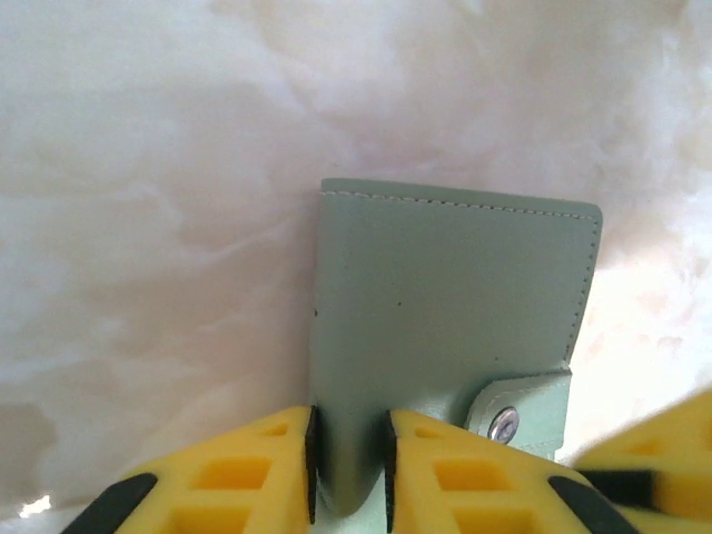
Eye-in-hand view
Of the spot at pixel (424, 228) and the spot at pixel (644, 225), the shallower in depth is the spot at pixel (424, 228).
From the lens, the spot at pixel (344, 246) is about 80 millimeters away.
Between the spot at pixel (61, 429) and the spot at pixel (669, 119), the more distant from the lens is the spot at pixel (669, 119).
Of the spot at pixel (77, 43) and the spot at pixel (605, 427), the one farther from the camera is the spot at pixel (605, 427).
